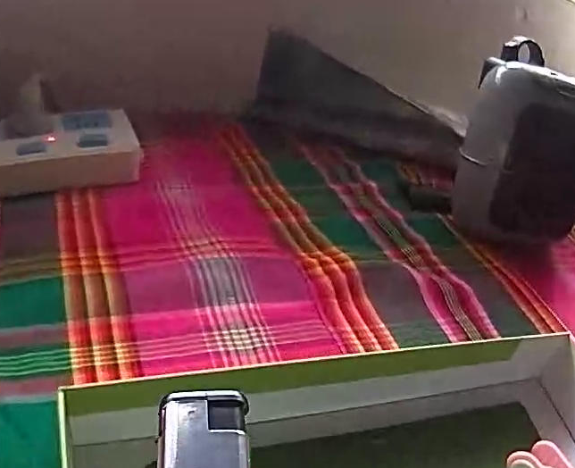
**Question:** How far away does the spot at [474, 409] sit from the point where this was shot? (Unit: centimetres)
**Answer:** The z-distance from the camera to the spot at [474, 409] is 24.3 centimetres.

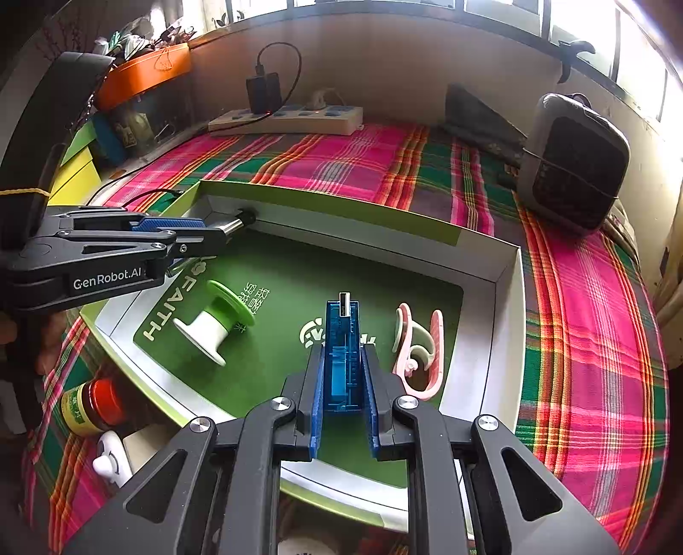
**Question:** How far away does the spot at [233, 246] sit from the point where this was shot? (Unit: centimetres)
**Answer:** The z-distance from the camera to the spot at [233, 246] is 18.1 centimetres.

